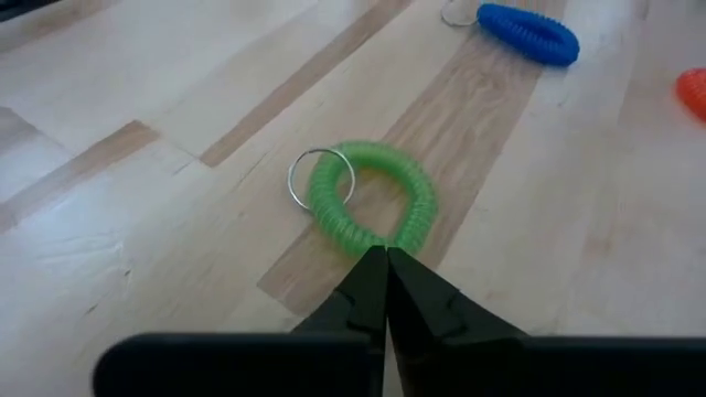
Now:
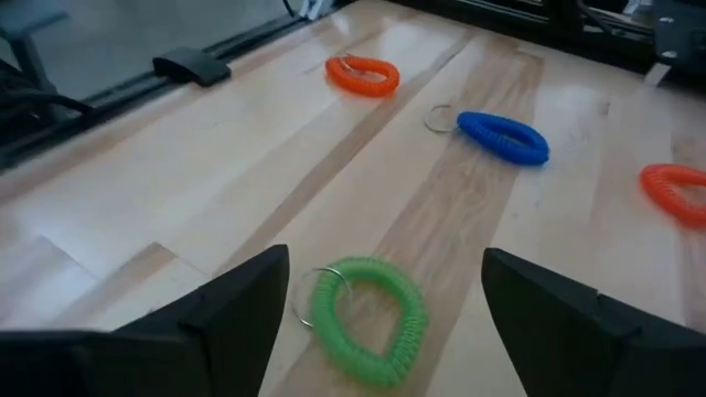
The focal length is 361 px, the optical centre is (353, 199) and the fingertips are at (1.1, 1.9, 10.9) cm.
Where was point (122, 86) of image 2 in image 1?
out of view
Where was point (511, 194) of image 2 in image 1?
[532, 93]
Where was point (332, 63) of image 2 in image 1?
out of view
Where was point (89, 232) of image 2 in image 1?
[60, 106]
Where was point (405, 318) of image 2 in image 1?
[413, 204]
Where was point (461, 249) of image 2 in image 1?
[475, 143]
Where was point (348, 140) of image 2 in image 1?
[353, 28]
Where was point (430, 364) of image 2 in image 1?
[439, 250]
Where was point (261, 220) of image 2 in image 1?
[257, 102]
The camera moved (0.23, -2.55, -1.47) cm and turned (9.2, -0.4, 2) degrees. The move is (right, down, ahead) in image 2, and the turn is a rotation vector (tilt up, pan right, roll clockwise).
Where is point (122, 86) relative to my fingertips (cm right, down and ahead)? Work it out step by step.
Same point in image 1: out of view, so can't triangulate
Depth by eye: about 25.2 cm
Right of the camera: about -16.3 cm
Down from the camera: about -8.0 cm
From the fingertips = (right, down, depth) - fingertips = (-16.3, -8.0, 25.2) - (1.1, 1.9, 10.9) = (-17.4, -9.9, 14.3) cm
Is that point where the fingertips would close? no
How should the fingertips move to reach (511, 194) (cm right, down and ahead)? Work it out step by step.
Same point in image 1: (532, 93)
Lens distortion: small
Without the rotation = (532, 93) rotated by (-9.2, 0.4, -2) degrees = (526, 147)
Disparity in y = 147 - 194 = -47 px
Pixels from centre = 147 - 199 = -52 px
Depth = (focal length * move down - pixels from centre * move ahead) / disparity = (361 * (-2.55) - (-52) * (-1.47)) / (-47) = (-920.55 - 76.44) / (-47) = -996.99 / (-47) = 21.2 cm
Right of the camera = (x - centre x) * depth / focal length = (511 - 353) * 21.2 / 361 = 9.3 cm
Down from the camera = (y - centre y) * depth / focal length = (194 - 199) * 21.2 / 361 = -0.3 cm
From the fingertips = (right, down, depth) - fingertips = (9.3, -0.3, 21.2) - (1.1, 1.9, 10.9) = (8.2, -2.2, 10.3) cm
Is that point where the fingertips would close? no
